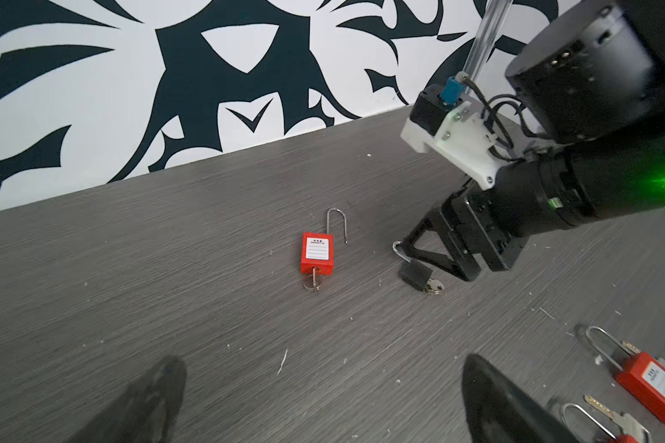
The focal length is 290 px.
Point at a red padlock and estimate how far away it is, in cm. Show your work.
Position in the image: (654, 383)
Edges: (625, 387), (652, 357)
Size in pixels = sqrt((652 - 625)**2 + (387 - 357)**2) = 40 px
Physical size ~ 4.1 cm
Distance from the camera = focal length * physical size / size in pixels = 290 * 4.1 / 40 = 29.7 cm
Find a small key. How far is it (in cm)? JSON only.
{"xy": [625, 421], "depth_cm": 27.0}
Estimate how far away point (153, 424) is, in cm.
8.1
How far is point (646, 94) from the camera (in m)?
0.14
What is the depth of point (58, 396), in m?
0.25
